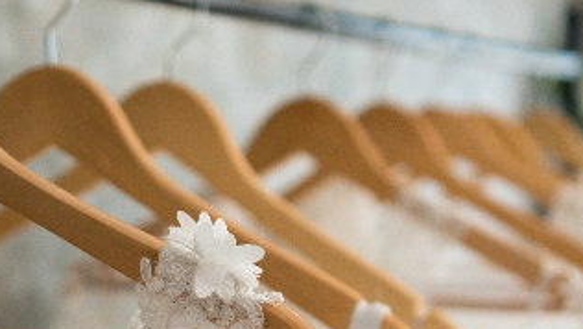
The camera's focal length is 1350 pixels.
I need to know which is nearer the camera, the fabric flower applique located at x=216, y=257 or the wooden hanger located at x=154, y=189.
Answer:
The fabric flower applique
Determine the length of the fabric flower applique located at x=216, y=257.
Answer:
Approximately 4.6 centimeters
